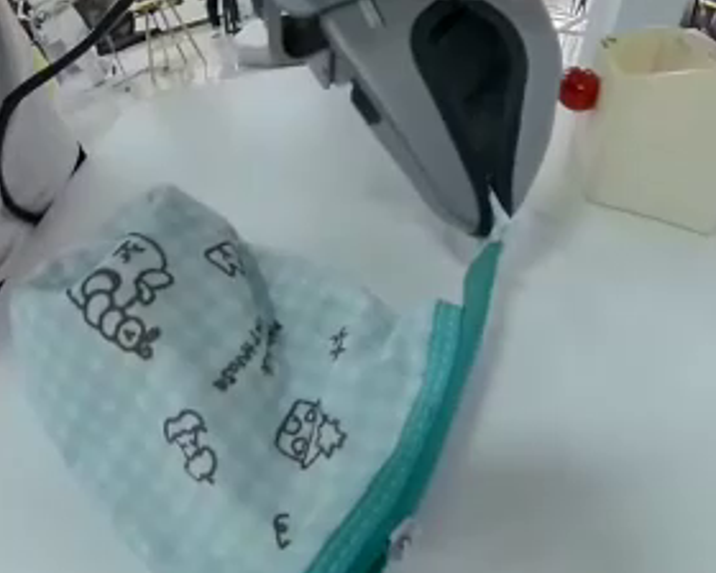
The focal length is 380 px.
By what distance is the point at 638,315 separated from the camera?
169 millimetres

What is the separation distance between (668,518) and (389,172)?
0.25 m

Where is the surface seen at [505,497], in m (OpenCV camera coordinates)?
(0.053, 0.075, 0.117)

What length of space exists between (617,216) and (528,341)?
5.29 inches

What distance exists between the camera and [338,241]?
0.22 meters

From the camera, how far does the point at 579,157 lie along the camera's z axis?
10.18 inches

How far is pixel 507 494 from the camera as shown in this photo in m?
0.12

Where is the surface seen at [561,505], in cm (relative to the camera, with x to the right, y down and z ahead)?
(7.4, 7.7, 11.2)

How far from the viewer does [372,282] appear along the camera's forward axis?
0.19m

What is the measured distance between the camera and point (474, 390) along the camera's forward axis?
149mm

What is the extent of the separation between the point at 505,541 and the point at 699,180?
246 millimetres

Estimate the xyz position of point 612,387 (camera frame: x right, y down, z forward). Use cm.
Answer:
(11.2, 4.0, 14.2)

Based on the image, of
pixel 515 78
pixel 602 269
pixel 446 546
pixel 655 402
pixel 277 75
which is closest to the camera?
pixel 446 546

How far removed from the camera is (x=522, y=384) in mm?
149

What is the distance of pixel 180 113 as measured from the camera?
409 millimetres

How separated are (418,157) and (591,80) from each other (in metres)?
0.16

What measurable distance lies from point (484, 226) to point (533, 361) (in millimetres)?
67

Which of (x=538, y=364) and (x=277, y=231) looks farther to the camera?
(x=277, y=231)

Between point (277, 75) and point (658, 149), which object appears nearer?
point (658, 149)

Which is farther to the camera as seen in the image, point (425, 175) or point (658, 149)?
point (658, 149)

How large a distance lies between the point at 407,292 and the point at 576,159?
18.7 cm

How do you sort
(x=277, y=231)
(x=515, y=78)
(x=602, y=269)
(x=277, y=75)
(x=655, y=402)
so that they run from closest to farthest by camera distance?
(x=655, y=402) < (x=515, y=78) < (x=602, y=269) < (x=277, y=231) < (x=277, y=75)

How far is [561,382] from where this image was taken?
0.15 metres
